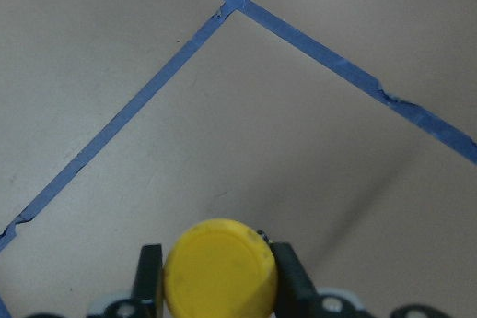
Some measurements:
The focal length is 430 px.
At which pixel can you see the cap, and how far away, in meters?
x=222, y=275, 0.140 m

